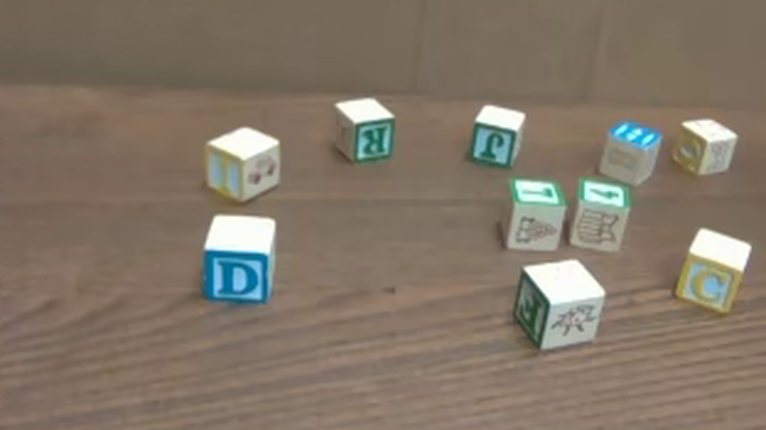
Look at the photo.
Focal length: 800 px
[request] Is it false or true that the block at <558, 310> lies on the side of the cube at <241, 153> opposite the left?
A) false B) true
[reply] B
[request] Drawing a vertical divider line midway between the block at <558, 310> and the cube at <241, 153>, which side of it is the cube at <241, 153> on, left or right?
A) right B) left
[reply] B
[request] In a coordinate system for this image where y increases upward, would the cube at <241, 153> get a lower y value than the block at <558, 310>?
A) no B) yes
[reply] A
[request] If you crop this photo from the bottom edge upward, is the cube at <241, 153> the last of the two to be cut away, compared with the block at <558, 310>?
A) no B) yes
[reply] B
